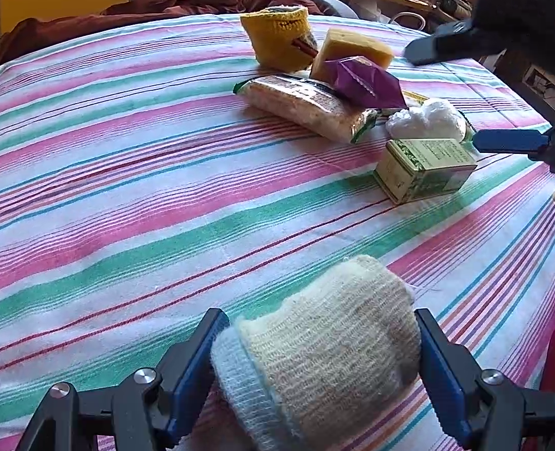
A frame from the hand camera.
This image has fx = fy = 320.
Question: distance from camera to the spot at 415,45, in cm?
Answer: 13.6 cm or so.

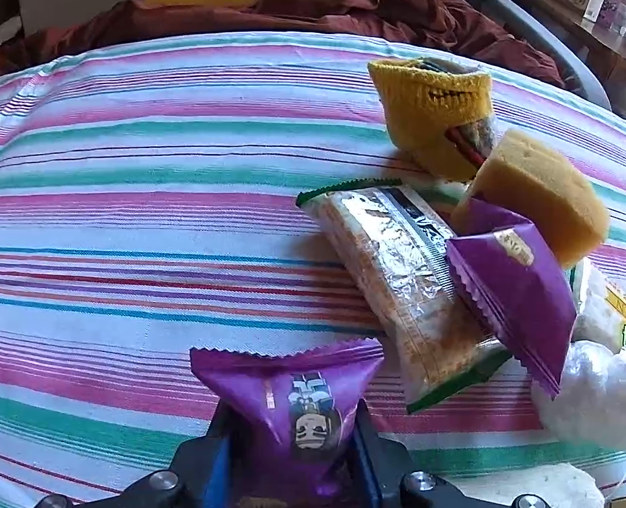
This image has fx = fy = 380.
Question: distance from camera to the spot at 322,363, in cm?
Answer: 10.5 cm or so.

